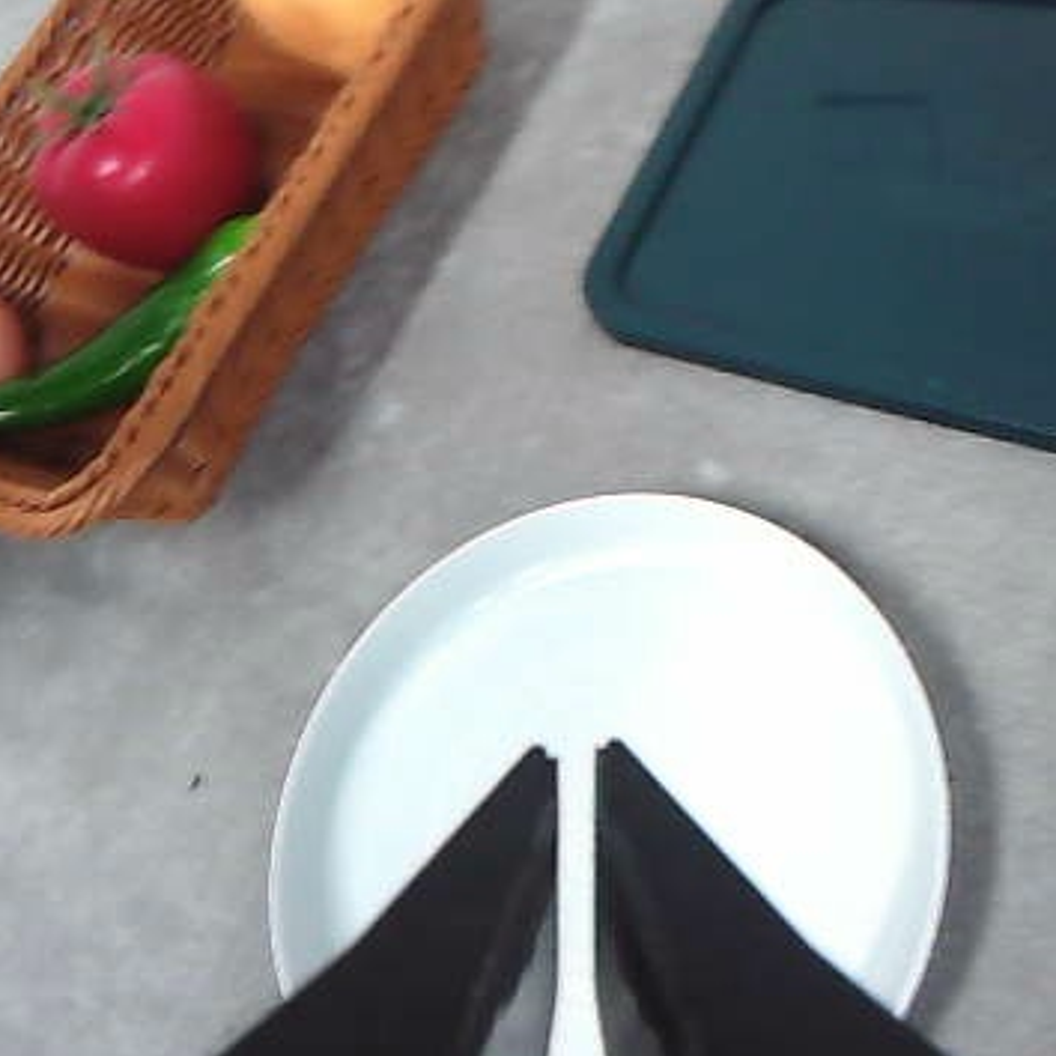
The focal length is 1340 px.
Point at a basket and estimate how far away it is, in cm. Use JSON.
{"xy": [368, 70], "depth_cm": 45.1}
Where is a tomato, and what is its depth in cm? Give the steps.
Position in the image: (147, 159)
Edges: (58, 223), (224, 87)
Size in the image = √((224 − 58)² + (223 − 87)²) = 215 px
True size ≈ 7.9 cm
Distance = focal length × true size ÷ size in the image = 1340 × 7.9 ÷ 215 = 49.2 cm
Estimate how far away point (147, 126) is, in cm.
47.7
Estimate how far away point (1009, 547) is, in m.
0.35
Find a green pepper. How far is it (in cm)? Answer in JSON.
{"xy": [85, 365], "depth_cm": 46.7}
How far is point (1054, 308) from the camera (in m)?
0.38
